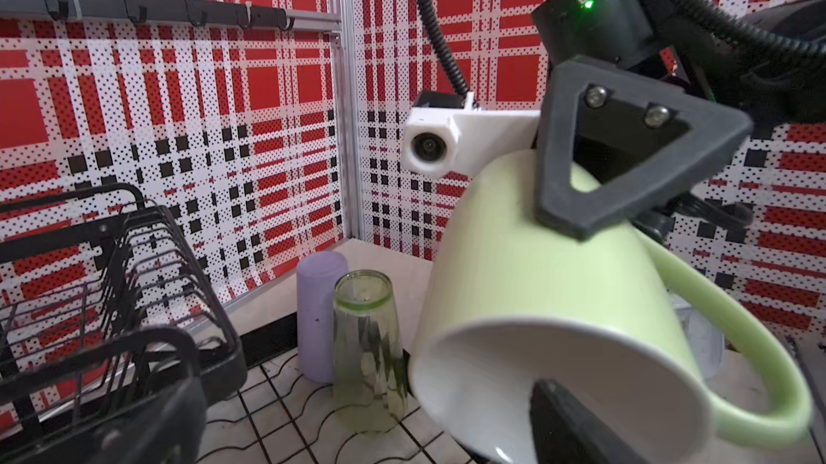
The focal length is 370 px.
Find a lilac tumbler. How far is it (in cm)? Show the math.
Location: (319, 271)
Edges: (306, 377), (325, 252)
Span in the image = sqrt((325 - 306)^2 + (377 - 252)^2) = 126 px
True span: about 14.8 cm
Distance from the camera = focal length * true span / span in the image = 370 * 14.8 / 126 = 43.5 cm
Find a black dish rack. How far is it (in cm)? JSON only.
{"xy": [49, 382], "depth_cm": 12.6}
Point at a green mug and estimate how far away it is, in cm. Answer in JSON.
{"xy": [538, 305], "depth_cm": 9.7}
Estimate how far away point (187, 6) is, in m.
0.509
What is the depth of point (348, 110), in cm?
84.0
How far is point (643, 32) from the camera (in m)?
0.213
